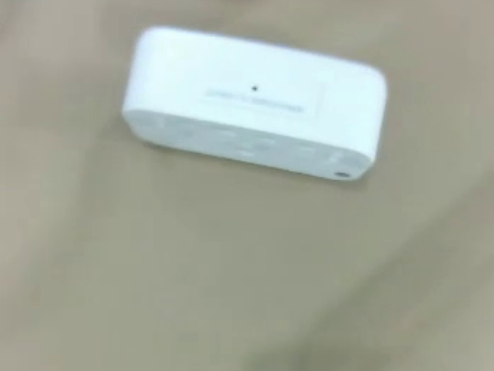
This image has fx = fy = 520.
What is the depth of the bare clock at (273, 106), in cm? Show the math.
Physical size ≈ 13.3 cm
Edges: (129, 78), (382, 127)
Apparent size = √((382 − 129)² + (127 − 78)²) = 258 px
Depth = focal length × physical size / apparent size = 520 × 13.3 / 258 = 26.8 cm
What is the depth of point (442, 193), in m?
0.318
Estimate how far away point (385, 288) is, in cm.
31.1
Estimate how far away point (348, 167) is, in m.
0.280
